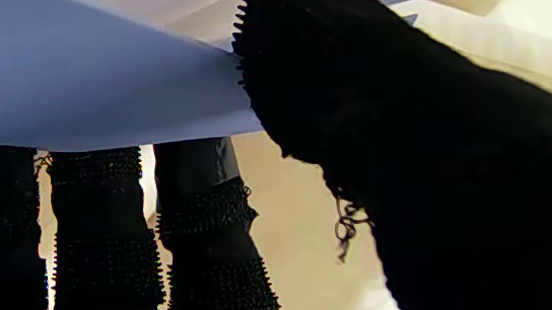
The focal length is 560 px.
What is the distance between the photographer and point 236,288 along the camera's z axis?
12.7cm

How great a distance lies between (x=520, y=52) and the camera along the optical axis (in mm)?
527

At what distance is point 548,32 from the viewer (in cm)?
52.9

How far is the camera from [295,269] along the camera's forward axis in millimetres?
535

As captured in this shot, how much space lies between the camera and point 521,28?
0.531 m

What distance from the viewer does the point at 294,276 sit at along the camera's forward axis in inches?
21.08

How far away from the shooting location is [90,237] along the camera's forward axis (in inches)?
4.64

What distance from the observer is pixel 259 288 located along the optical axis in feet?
0.425
